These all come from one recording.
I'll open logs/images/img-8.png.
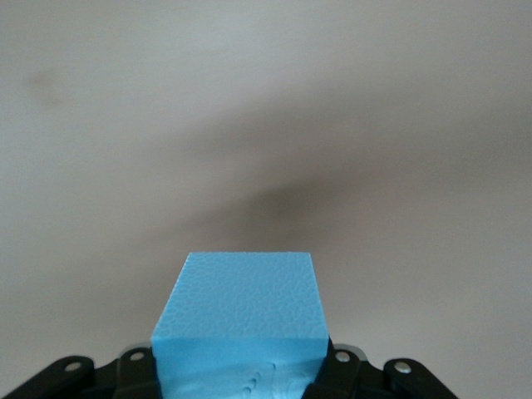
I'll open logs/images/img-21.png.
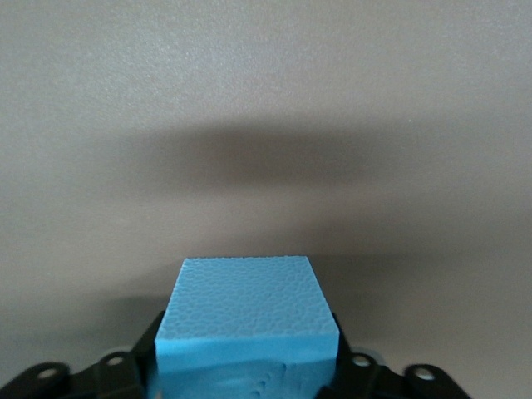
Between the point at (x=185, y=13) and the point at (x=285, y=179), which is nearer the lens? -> the point at (x=185, y=13)
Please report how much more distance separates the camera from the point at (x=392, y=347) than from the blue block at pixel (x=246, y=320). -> approximately 6.5cm
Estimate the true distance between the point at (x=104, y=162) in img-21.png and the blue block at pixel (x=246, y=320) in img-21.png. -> approximately 8.6cm
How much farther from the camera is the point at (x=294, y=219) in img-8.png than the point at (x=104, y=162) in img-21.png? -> 18.4cm
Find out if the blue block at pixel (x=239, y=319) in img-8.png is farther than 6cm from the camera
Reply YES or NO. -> YES
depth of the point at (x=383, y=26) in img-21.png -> approximately 12.5cm
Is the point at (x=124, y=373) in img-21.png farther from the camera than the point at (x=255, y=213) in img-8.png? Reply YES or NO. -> NO
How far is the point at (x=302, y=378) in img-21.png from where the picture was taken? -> approximately 11.3cm
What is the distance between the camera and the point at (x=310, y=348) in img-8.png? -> approximately 10.9cm
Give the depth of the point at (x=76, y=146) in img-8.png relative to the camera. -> approximately 28.2cm
